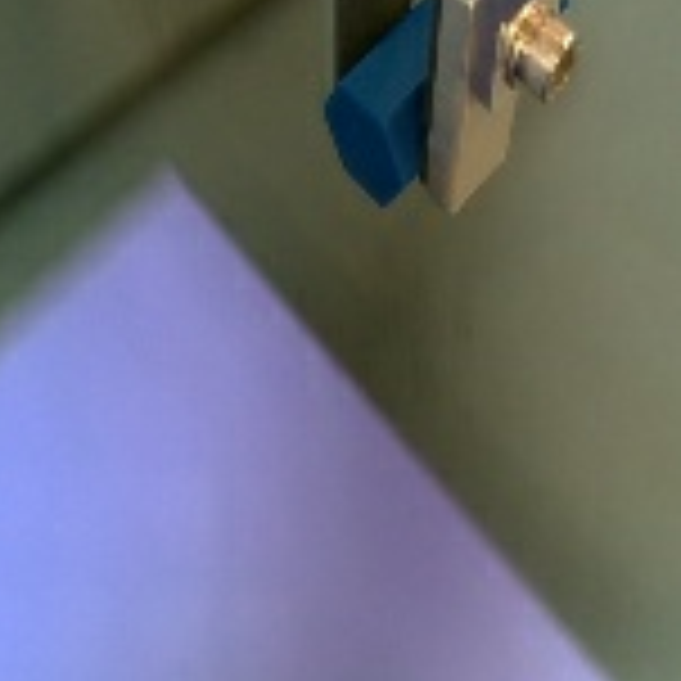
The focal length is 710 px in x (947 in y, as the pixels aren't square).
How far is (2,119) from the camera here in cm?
18.6

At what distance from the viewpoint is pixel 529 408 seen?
0.17 meters

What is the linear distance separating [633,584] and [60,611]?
11.6 centimetres

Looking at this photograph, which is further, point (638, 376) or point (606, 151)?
point (606, 151)

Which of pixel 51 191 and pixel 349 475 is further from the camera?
pixel 51 191

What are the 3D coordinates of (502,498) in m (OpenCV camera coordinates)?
(0.037, 0.027, 0.163)

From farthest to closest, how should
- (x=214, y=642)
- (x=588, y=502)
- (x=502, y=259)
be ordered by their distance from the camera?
(x=502, y=259) > (x=588, y=502) > (x=214, y=642)

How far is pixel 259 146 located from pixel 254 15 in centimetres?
4.2

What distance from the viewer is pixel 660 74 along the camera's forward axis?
0.694 feet

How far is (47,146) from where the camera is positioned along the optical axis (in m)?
0.19

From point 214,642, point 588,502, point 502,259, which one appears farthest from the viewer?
point 502,259

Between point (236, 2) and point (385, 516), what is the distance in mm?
155

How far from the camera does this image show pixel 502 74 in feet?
0.38

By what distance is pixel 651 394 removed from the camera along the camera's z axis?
17.2 cm

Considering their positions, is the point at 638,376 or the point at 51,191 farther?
the point at 51,191

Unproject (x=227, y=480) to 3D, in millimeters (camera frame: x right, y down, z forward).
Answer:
(-17, 15, 108)

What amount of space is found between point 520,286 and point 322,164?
0.201ft

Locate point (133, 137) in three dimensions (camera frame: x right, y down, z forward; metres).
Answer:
(-0.061, -0.045, 0.205)

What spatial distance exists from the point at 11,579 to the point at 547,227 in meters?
0.14

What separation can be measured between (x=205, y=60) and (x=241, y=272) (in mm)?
113

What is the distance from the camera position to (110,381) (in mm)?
115

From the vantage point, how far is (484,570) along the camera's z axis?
10.3cm

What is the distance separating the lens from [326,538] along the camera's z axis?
10.5 centimetres
